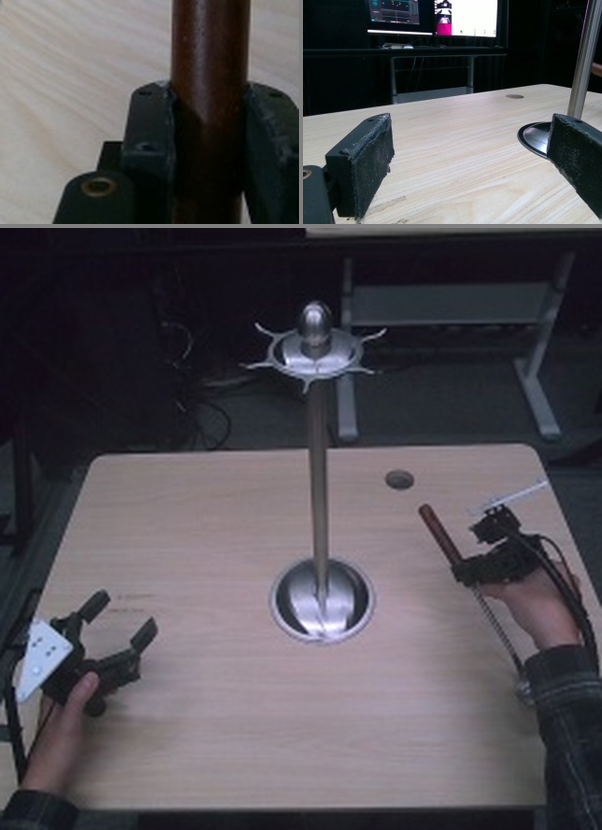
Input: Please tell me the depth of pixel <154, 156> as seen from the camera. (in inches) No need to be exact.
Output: 3 inches.
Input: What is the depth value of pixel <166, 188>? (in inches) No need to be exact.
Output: 3 inches.
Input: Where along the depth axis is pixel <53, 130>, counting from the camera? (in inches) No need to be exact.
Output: 7 inches.
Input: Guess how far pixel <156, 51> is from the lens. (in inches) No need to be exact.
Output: 7 inches.
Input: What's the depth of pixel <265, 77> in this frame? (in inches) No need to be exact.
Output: 7 inches.
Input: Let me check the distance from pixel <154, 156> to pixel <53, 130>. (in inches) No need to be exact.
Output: 4 inches.
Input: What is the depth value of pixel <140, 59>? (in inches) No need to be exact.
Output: 7 inches.
